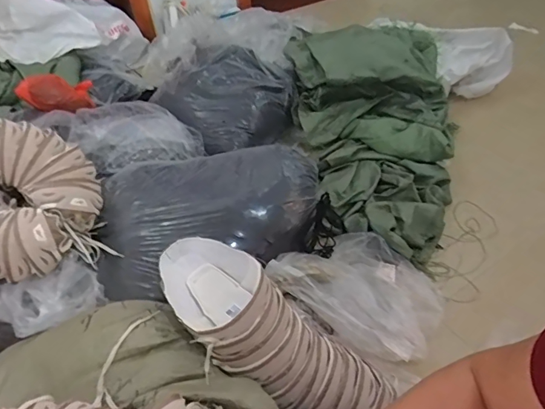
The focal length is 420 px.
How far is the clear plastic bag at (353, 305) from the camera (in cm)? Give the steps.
Edge pixels: (285, 253), (415, 360)
True size ≈ 40.2 cm
Size in pixels = √((415 − 285)² + (360 − 253)²) = 168 px
Distance = focal length × true size / size in pixels = 420 × 40.2 / 168 = 100.5 cm
